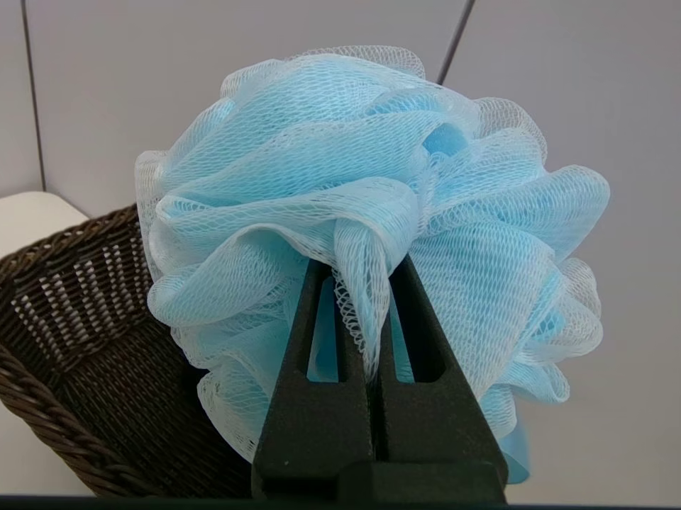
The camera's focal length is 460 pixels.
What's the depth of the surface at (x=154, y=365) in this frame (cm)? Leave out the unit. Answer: 34.4
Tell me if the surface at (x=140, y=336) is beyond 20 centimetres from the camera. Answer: Yes.
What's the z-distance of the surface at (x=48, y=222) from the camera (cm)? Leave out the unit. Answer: 46.2
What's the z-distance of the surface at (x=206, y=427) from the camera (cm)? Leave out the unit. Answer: 31.8
